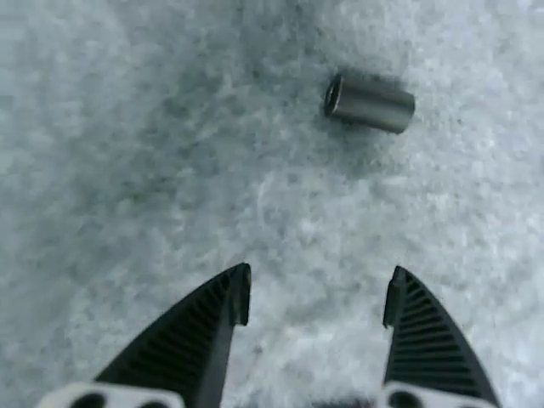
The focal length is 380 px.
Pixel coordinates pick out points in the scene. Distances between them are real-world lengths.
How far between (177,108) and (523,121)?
0.514 feet

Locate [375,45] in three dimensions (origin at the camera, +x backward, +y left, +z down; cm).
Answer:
(-16.3, -4.0, -6.7)

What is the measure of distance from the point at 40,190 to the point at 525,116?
0.687ft

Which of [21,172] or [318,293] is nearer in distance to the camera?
[21,172]

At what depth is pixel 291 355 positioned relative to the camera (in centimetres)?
16.3

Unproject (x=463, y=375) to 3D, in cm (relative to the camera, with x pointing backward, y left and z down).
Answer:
(-8.0, -3.8, 3.6)

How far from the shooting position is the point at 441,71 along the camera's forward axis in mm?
170

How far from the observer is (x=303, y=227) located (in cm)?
16.1

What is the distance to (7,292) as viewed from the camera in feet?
0.461

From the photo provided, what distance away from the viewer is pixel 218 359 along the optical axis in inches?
3.78

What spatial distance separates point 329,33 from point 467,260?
0.118 meters

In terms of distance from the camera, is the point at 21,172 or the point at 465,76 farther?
the point at 465,76

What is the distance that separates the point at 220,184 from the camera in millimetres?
153

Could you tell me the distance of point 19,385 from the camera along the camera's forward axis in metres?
0.143

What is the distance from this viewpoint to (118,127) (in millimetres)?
144

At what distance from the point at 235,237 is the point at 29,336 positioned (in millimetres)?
84

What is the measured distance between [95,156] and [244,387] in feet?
0.357

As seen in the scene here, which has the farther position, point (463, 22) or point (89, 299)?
point (463, 22)

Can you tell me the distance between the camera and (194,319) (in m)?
0.099

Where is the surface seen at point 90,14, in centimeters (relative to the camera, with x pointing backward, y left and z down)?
(-14.0, 7.0, -6.9)
